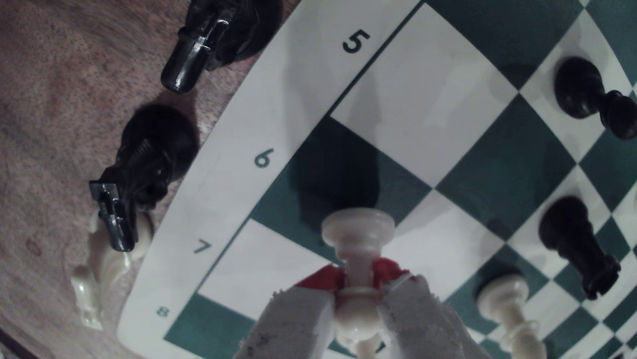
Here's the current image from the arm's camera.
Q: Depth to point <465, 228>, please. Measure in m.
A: around 0.121 m
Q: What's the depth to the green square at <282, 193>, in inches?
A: around 4.3 in
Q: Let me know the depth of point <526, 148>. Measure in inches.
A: around 4.2 in
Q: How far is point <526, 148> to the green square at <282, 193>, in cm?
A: around 7.1 cm
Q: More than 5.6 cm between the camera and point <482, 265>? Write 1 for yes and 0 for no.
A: 1
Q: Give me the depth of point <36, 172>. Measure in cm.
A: around 10.0 cm
